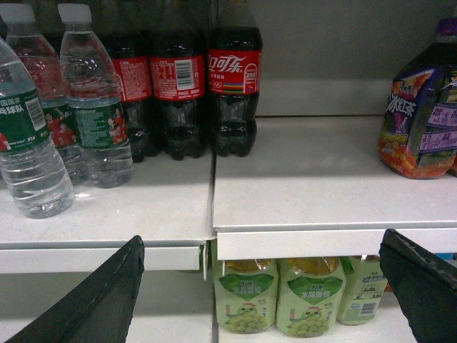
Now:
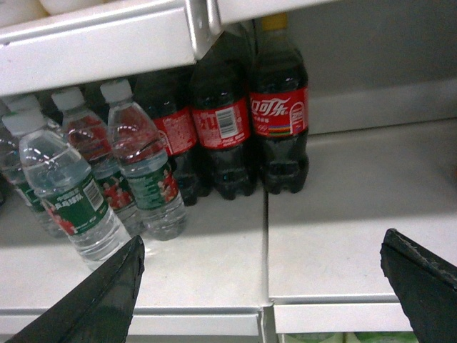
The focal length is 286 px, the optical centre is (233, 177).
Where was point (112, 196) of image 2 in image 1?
[54, 130]
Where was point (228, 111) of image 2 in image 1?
[187, 62]
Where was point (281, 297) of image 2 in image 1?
[225, 226]
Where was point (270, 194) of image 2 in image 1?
[218, 156]
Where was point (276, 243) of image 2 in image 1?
[222, 190]
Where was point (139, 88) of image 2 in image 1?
[98, 26]
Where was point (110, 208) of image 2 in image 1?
[51, 139]
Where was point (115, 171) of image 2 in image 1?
[61, 104]
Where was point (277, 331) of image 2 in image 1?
[218, 257]
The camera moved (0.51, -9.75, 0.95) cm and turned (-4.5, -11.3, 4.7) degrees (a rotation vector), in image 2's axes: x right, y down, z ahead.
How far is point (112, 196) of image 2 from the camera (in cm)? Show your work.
Match in image 1: (54, 130)
Lens distortion: small
With the camera's turn undone = (54, 130) rotated by (4.5, 11.3, -4.7) degrees = (119, 124)
Parallax in y = 124 − 196 = -72 px
Pixels from centre = 124 − 177 = -53 px
Depth = (focal length × move down − pixels from centre × move ahead) ÷ parallax = (286 × (-9.75) − (-53) × 0.95) ÷ (-72) = (-2788.5 − (-50.35)) ÷ (-72) = -2738.15 ÷ (-72) = 38.0 cm
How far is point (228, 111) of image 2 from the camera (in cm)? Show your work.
Match in image 1: (187, 62)
Lens distortion: small
With the camera's turn undone = (187, 62) rotated by (4.5, 11.3, -4.7) degrees = (233, 39)
Parallax in y = 39 − 111 = -72 px
Pixels from centre = 39 − 177 = -138 px
Depth = (focal length × move down − pixels from centre × move ahead) ÷ parallax = (286 × (-9.75) − (-138) × 0.95) ÷ (-72) = (-2788.5 − (-131.1)) ÷ (-72) = -2657.4 ÷ (-72) = 36.9 cm
